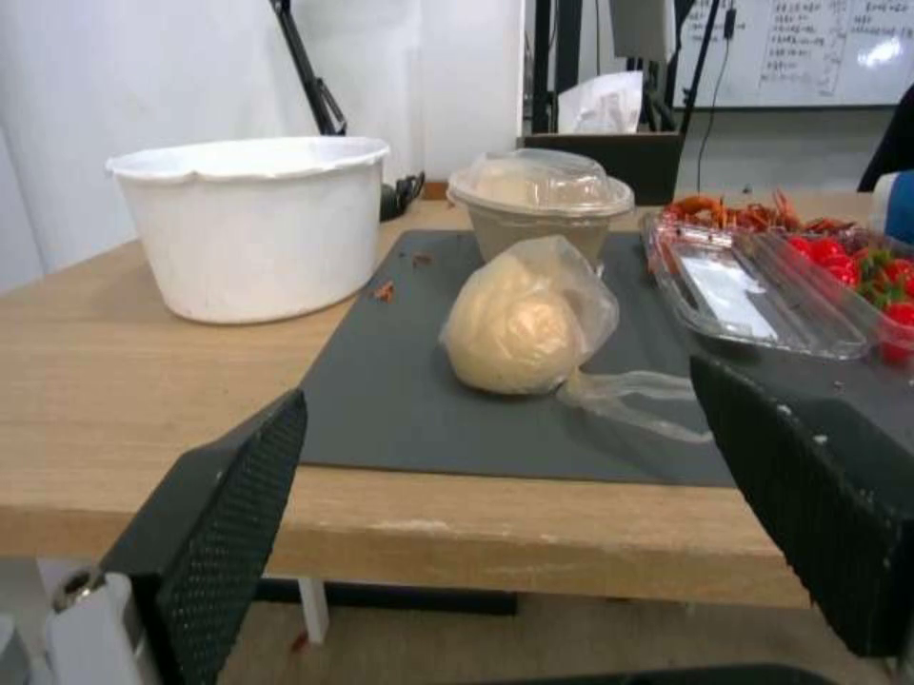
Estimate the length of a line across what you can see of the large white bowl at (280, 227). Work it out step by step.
Physical size ≈ 18.6 cm
Endpoints: (140, 240), (379, 219)
Size in pixels = √((379 - 140)² + (240 - 219)²) = 240 px
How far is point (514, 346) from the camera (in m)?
0.251
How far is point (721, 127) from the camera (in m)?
2.557
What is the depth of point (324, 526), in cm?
20.2
